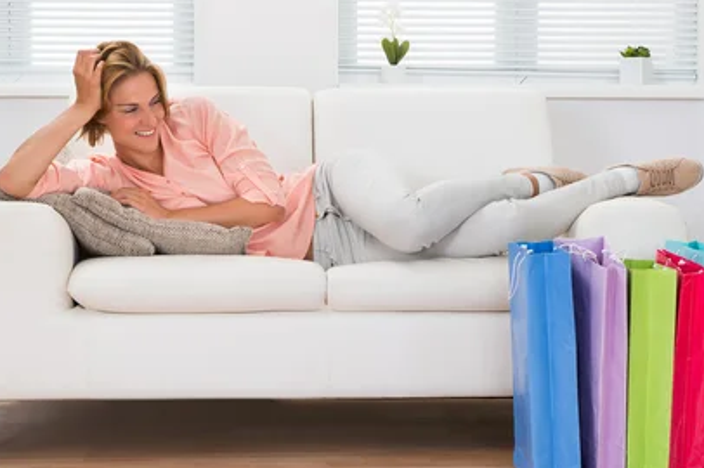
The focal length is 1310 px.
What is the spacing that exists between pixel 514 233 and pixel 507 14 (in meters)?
1.37

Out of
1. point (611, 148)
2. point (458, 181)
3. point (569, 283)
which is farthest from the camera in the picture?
point (611, 148)

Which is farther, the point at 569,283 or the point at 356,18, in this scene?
the point at 356,18

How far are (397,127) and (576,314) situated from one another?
1076 millimetres

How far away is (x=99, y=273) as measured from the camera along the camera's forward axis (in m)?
3.03

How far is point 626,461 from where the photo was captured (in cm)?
272

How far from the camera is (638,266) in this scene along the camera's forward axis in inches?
112

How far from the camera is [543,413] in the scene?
269 cm

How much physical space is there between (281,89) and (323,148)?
8.7 inches

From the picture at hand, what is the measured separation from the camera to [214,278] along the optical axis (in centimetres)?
302

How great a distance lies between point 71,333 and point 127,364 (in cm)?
15

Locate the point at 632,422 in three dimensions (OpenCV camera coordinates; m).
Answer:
(0.58, 0.39, 2.70)

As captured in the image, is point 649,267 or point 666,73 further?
point 666,73

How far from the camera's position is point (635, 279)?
270 cm

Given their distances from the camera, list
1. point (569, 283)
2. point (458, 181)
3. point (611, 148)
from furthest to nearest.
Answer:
point (611, 148)
point (458, 181)
point (569, 283)

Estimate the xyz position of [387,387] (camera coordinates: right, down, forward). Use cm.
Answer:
(8, 36, 305)

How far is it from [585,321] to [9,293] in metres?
1.31

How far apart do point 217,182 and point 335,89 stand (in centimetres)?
60

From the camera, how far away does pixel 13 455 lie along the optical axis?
3.12m

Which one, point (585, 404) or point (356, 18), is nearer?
point (585, 404)

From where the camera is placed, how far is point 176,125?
339cm

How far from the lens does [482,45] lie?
4335mm

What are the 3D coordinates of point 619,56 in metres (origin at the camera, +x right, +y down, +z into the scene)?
(0.88, -0.59, 4.33)
